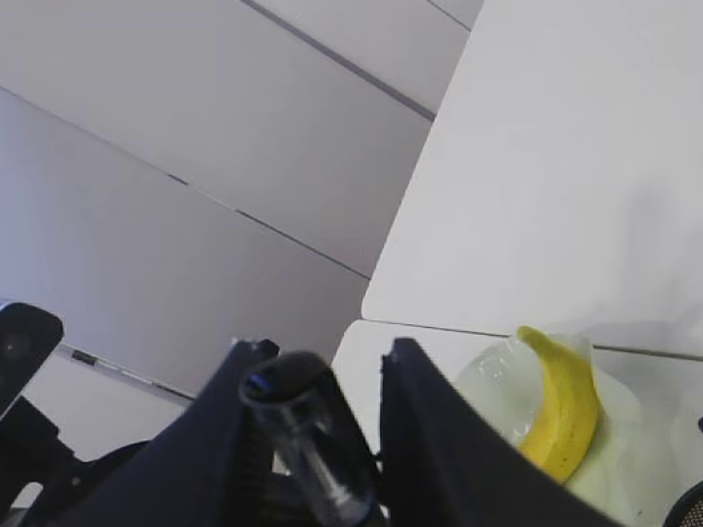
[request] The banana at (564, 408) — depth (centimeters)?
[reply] 50.1
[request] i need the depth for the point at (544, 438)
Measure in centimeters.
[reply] 51.5
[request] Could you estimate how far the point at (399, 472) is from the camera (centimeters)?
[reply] 10.2
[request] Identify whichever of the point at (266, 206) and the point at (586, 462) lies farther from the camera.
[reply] point at (266, 206)
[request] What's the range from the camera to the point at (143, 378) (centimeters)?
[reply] 136.9
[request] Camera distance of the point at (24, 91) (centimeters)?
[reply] 127.5
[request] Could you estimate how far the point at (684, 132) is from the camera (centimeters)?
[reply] 58.3
